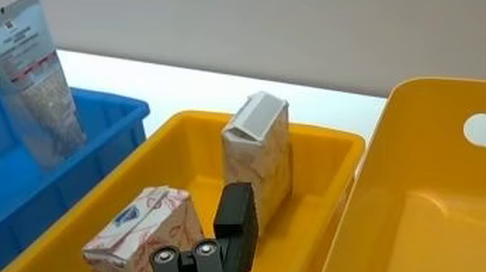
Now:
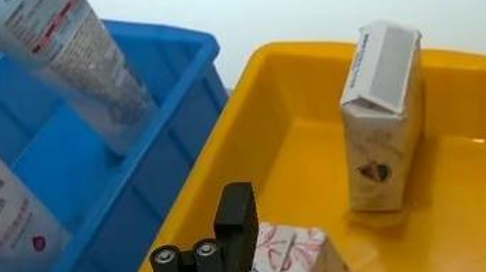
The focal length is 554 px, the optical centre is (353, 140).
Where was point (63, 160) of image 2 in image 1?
[1, 188]
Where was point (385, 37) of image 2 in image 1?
[262, 99]
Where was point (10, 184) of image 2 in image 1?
out of view
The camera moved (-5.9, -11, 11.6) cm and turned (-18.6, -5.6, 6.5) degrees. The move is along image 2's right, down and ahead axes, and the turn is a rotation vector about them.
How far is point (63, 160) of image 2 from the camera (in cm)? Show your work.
In image 1: (1, 188)
Lens distortion: small
With the camera's turn undone = (1, 188) rotated by (18.6, 5.6, -6.5) degrees = (66, 44)
Shift in y = 44 - 160 = -116 px
Pixels from centre = 44 - 140 = -96 px
Depth = (focal length * move down - pixels from centre * move ahead) / shift = (554 * (-11) - (-96) * 11.6) / (-116) = (-6094 - (-1113.6)) / (-116) = -4980.4 / (-116) = 42.9 cm
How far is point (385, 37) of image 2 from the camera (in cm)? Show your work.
In image 1: (262, 99)
Lens distortion: small
With the camera's turn undone = (262, 99) rotated by (18.6, 5.6, -6.5) degrees = (297, -83)
Shift in y = -83 - 37 = -120 px
Pixels from centre = -83 - 140 = -223 px
Depth = (focal length * move down - pixels from centre * move ahead) / shift = (554 * (-11) - (-223) * 11.6) / (-120) = (-6094 - (-2586.8)) / (-120) = -3507.2 / (-120) = 29.2 cm
